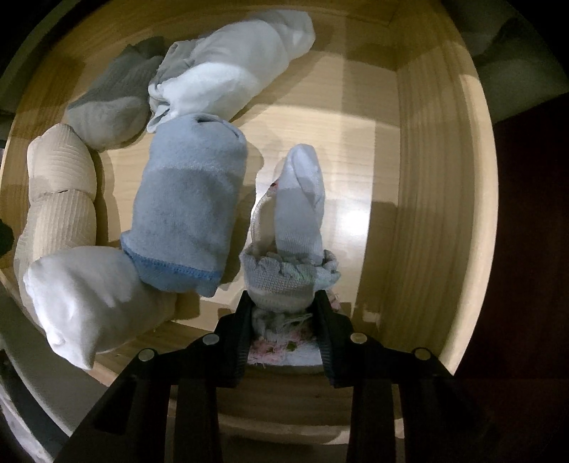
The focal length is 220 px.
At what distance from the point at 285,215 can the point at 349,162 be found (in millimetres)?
58

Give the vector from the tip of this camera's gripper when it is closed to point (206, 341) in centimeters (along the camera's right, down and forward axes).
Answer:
(-2.9, 0.0, -6.0)

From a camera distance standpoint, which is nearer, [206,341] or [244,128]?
[206,341]

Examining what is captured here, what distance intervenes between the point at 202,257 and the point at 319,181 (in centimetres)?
6.2

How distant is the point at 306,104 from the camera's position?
11.6 cm

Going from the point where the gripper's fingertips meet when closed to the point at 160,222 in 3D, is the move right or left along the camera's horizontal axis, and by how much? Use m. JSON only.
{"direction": "left", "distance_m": 0.053}

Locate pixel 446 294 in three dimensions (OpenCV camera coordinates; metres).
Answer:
(0.069, 0.023, 0.073)

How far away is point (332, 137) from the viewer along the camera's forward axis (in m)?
0.118

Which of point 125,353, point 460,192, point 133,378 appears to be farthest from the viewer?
point 125,353

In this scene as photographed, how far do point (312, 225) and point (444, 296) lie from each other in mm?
68

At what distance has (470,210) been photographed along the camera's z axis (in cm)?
6.2

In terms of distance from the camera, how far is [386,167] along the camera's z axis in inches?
4.69

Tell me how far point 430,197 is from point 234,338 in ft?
0.359

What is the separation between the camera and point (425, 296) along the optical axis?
3.51 inches

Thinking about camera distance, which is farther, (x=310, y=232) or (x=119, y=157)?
(x=119, y=157)

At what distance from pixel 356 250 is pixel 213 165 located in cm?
9.1

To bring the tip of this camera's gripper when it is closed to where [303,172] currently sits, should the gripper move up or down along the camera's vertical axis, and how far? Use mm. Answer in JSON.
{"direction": "up", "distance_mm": 68}

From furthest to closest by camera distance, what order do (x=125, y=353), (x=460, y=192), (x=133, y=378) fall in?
(x=125, y=353) → (x=460, y=192) → (x=133, y=378)

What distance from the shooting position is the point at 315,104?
116 millimetres

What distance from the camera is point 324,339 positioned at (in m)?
0.077

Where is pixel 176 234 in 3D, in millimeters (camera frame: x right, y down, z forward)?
(-45, -3, 83)

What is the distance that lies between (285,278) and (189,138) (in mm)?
73

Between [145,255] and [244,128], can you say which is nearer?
[145,255]

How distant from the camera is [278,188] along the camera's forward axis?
0.096 meters

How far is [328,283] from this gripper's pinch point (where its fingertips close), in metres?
0.041

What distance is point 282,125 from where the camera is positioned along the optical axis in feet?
0.388

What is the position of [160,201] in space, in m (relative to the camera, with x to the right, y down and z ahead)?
(-0.052, -0.016, 0.080)
